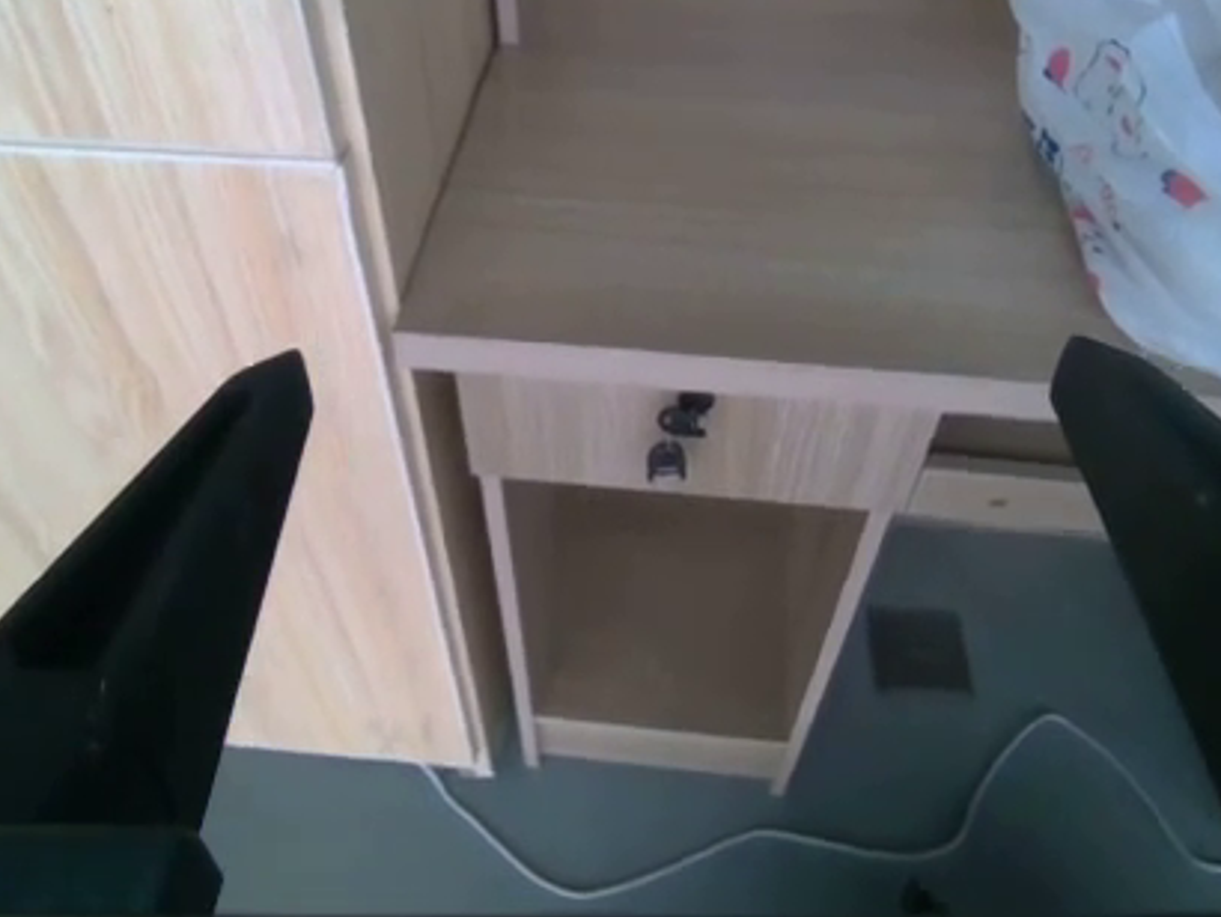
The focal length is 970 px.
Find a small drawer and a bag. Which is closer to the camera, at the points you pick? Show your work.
Small drawer: pixel (558, 433), depth ≈ 62.0 cm
Bag: pixel (1219, 138), depth ≈ 48.5 cm
Depths: 48.5 < 62.0
Answer: bag
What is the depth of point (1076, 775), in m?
1.10
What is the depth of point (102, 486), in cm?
73.6
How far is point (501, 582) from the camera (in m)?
0.82
